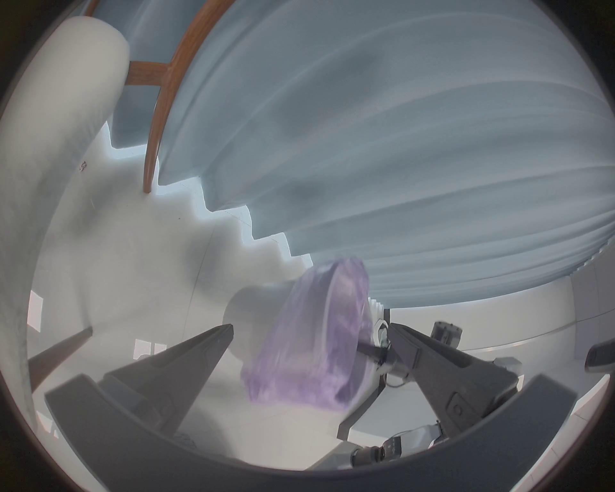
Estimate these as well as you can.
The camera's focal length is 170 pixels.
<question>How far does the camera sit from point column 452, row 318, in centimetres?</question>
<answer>146.0 centimetres</answer>
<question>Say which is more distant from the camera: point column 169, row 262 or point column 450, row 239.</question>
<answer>point column 450, row 239</answer>
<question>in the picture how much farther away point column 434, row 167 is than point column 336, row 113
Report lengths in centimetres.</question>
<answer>7.1 centimetres</answer>
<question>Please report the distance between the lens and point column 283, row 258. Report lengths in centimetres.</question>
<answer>80.2 centimetres</answer>
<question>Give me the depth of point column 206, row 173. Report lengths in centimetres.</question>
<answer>43.6 centimetres</answer>
